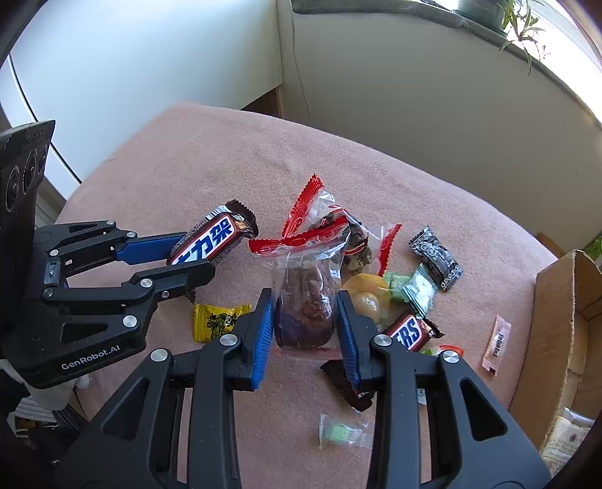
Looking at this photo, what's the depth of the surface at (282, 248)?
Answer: 111 mm
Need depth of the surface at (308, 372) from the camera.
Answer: 133 mm
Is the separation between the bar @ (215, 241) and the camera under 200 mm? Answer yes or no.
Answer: yes
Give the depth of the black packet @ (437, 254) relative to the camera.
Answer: 161 mm
